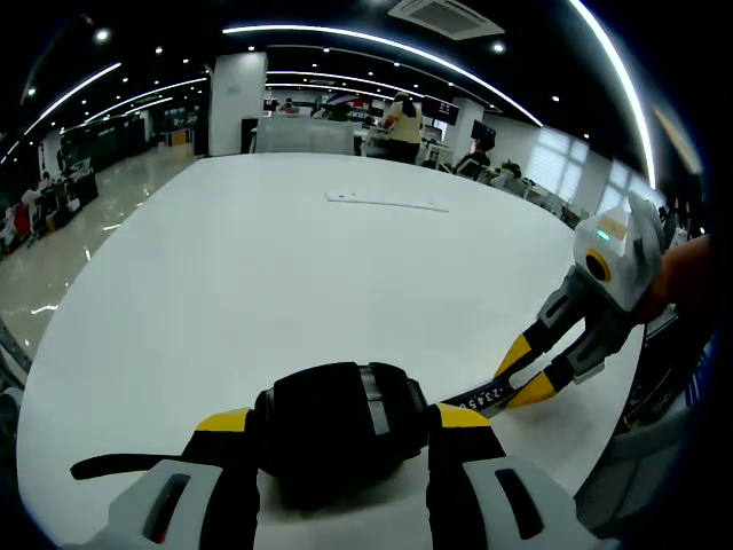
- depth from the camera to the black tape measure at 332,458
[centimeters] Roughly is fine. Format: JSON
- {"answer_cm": 7}
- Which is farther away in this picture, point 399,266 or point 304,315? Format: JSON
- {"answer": "point 399,266"}
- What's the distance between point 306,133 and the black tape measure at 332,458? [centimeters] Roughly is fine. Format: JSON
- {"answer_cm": 118}
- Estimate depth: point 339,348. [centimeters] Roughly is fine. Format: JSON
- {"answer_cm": 20}
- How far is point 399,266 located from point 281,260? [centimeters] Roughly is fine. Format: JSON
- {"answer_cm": 15}
